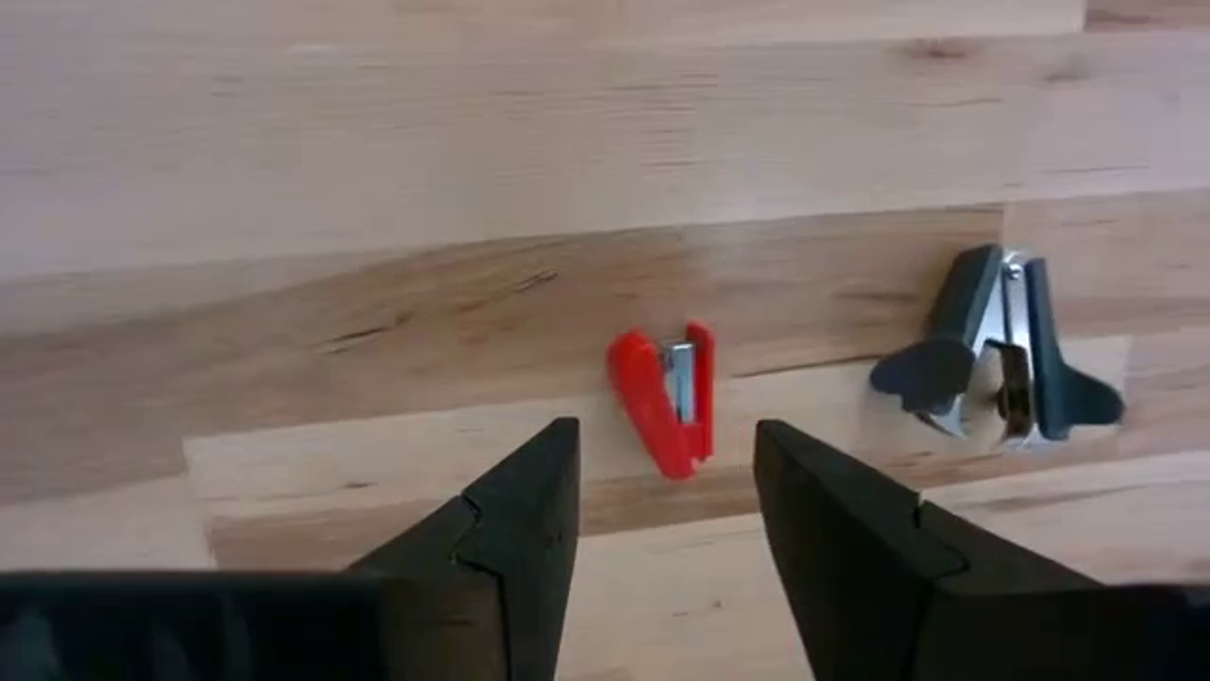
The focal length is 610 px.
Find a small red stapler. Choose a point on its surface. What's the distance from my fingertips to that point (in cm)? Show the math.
Where the fingertips would meet: at (665, 453), depth ≈ 11.0 cm
Small red stapler: at (666, 398), depth ≈ 16.3 cm
Ahead = object depth - fingertip depth = 16.3 - 11.0 = 5.3 cm
Right of the fingertips ≈ 0.5 cm
Down from the fingertips ≈ -0.5 cm
Straight-line distance = √(ahead² + right² + down²) = √(5.3² + 0.5² + (-0.5)²) = 5.3 cm
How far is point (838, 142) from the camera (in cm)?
16.3
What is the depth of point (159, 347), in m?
0.15
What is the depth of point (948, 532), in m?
0.07
